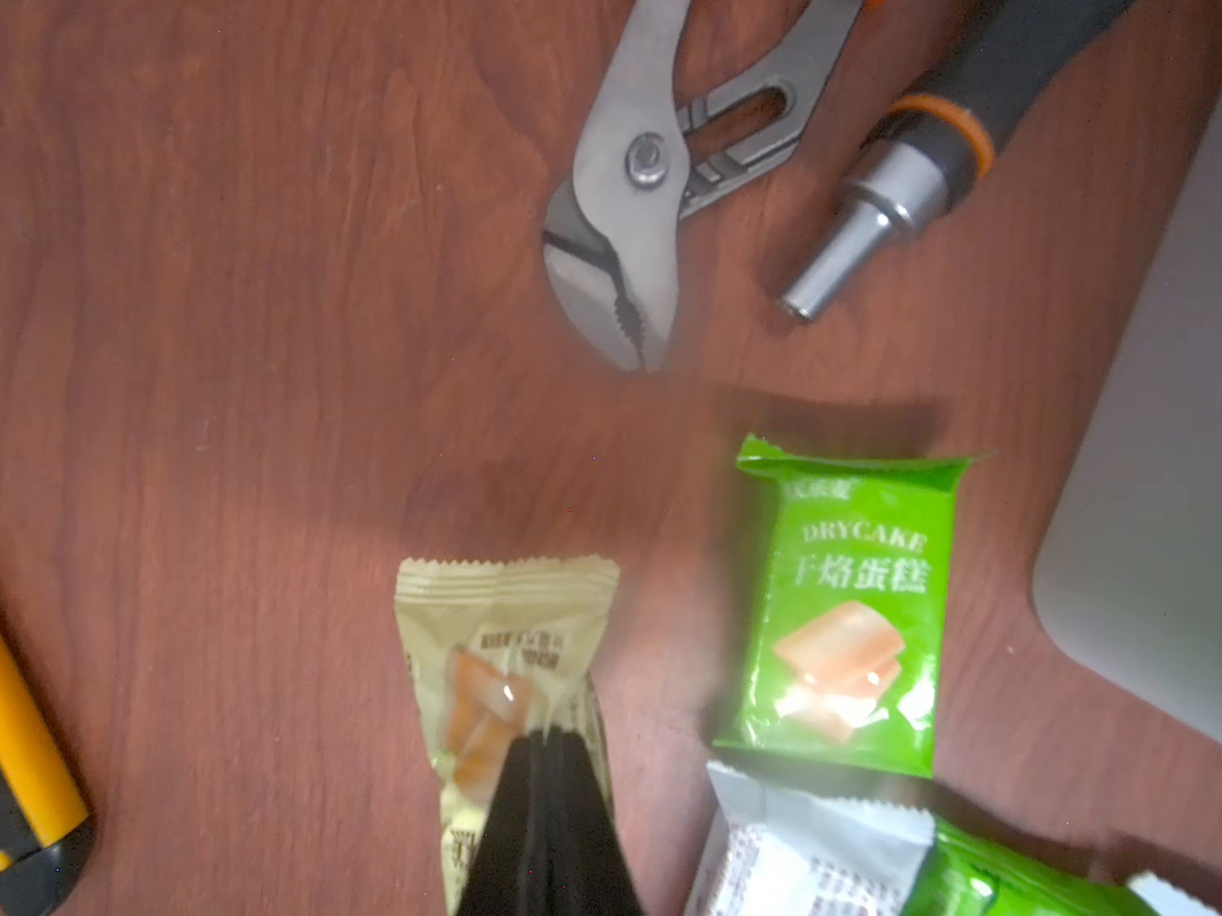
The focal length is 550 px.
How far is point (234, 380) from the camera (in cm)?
16.0
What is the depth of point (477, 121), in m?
0.146
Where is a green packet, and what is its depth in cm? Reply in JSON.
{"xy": [852, 594], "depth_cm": 12.8}
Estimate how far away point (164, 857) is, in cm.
17.5
